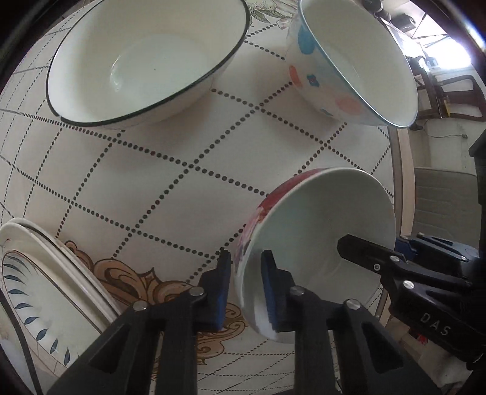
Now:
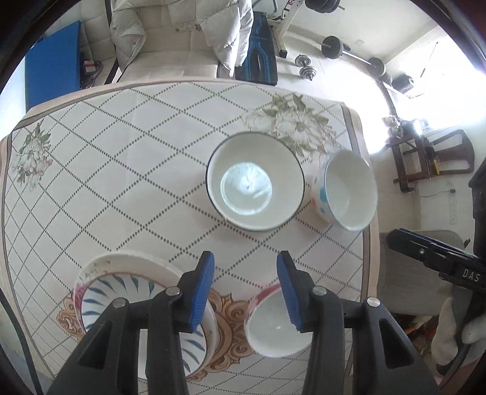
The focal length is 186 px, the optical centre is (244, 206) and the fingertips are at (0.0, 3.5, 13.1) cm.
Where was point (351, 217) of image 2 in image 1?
[376, 103]
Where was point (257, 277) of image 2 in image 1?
[192, 236]
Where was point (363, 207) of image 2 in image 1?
[392, 92]
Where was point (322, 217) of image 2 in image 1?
[317, 104]
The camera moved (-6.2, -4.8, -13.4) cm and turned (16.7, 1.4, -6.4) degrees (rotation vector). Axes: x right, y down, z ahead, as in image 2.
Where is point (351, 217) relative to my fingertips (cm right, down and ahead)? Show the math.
In image 1: (376, 103)
Lens distortion: too large to triangulate
Depth ≈ 27.3 cm
Right of the camera ≈ 17.8 cm
Down from the camera ≈ 1.8 cm
Offset = (right, down, depth) - fingertips = (17.8, 1.8, 27.3) - (0.0, 3.5, 13.1) = (17.8, -1.7, 14.2) cm
Between the fingers? no
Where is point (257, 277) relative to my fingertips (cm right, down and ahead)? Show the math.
In image 1: (192, 236)
Lens distortion: small
With the camera's turn undone = (192, 236) rotated by (-16.7, -1.4, 6.4) degrees = (175, 289)
Parallax in x = 175 - 257 = -82 px
Pixels from centre = 175 - 244 = -69 px
Depth = (focal length · move right - pixels from centre · move ahead) / parallax = (186 · (-6.2) - (-69) · (-13.4)) / (-82) = (-1153.2 - 924.6) / (-82) = -2077.8 / (-82) = 25.3 cm
Right of the camera ≈ 1.9 cm
Down from the camera ≈ 10.2 cm
Offset = (right, down, depth) - fingertips = (1.9, 10.2, 25.3) - (0.0, 3.5, 13.1) = (1.9, 6.7, 12.2) cm
Between the fingers? no
